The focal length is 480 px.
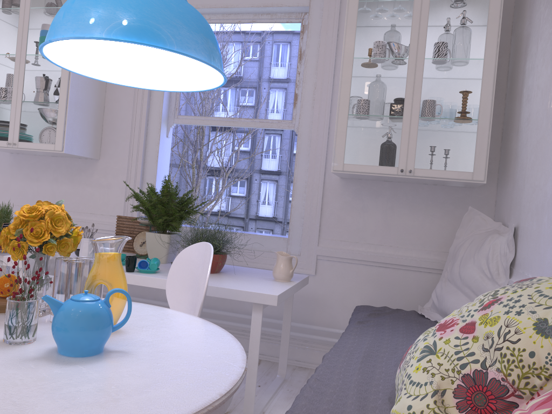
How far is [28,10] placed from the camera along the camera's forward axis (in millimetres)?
3273

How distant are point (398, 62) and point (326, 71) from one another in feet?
2.01

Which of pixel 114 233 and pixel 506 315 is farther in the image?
pixel 114 233

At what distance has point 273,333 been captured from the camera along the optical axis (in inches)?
126

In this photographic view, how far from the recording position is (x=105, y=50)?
1.70 m

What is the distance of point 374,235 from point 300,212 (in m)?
0.51

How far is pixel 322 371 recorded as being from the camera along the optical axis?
63.3 inches

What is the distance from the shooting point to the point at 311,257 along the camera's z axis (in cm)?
313

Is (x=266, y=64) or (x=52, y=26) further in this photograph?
(x=266, y=64)

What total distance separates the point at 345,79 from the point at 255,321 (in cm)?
143

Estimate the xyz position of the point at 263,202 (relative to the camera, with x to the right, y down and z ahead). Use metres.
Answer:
(-0.18, -0.06, 6.72)

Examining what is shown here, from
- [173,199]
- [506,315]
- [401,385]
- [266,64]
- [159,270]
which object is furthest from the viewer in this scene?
[266,64]

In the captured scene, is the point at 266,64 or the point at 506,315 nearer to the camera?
the point at 506,315

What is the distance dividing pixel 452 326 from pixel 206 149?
19.9ft

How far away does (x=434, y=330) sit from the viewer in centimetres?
122

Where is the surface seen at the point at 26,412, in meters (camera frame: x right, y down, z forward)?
(-0.43, 0.35, 0.83)

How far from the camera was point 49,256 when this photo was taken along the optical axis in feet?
4.65

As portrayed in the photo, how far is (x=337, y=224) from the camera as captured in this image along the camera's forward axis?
310 cm

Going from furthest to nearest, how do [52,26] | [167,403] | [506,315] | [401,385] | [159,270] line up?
[159,270], [52,26], [401,385], [506,315], [167,403]

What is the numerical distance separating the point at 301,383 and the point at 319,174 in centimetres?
129

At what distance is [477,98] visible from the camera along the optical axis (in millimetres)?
2523

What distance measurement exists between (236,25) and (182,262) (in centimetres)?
209

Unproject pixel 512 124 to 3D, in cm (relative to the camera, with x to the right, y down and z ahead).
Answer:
(128, -45, 259)
